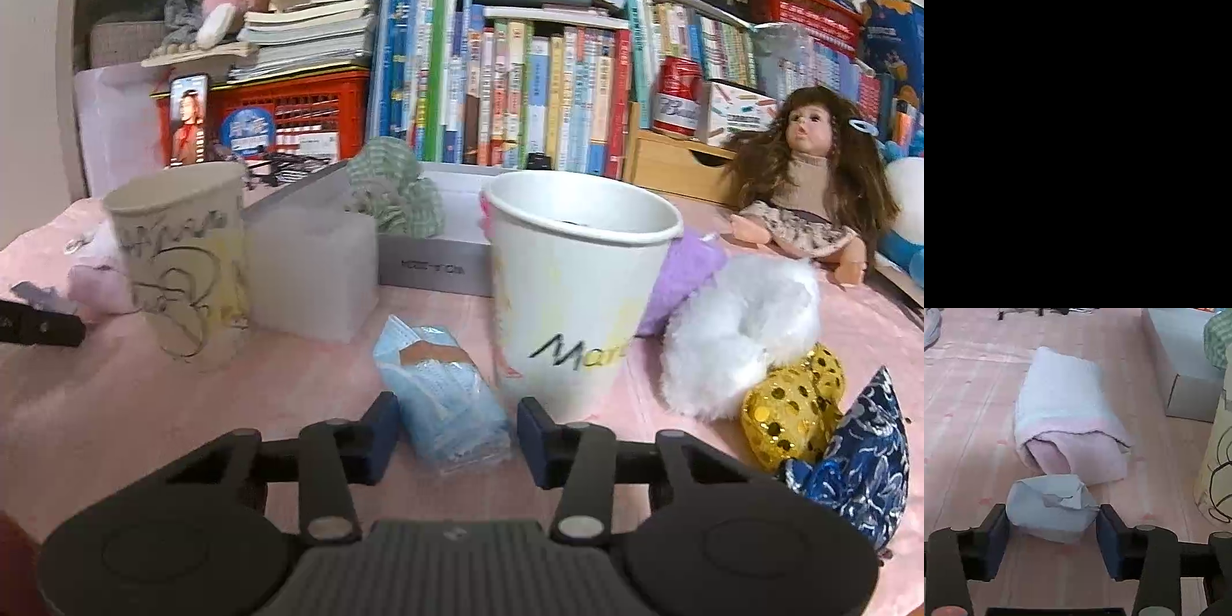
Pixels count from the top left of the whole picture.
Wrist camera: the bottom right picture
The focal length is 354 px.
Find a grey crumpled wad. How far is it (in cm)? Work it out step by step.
Position in the image: (1052, 508)
Edge pixels: (1052, 474), (1052, 541)
Span in the image = 541 - 474 = 67 px
Actual span ≈ 2.6 cm
Distance from the camera = focal length × actual span / span in the image = 354 × 2.6 / 67 = 13.7 cm
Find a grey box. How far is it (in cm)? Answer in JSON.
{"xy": [1185, 356], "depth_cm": 36.0}
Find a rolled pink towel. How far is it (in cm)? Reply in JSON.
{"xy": [1071, 423], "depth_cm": 18.3}
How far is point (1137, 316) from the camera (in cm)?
45.3
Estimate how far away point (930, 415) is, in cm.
23.7
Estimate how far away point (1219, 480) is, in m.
0.169
